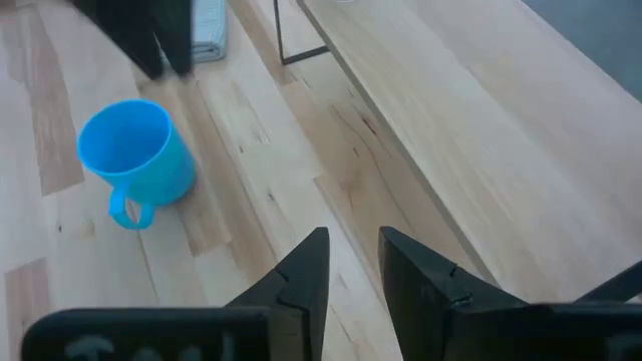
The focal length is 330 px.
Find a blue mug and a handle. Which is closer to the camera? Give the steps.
Blue mug: pixel (132, 149), depth: about 36.1 cm
Handle: pixel (118, 195), depth: about 29.0 cm
Comparison: 29.0 < 36.1
Closer: handle
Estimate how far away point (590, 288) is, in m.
0.192
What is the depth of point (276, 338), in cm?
3.7
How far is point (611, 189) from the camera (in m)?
0.223
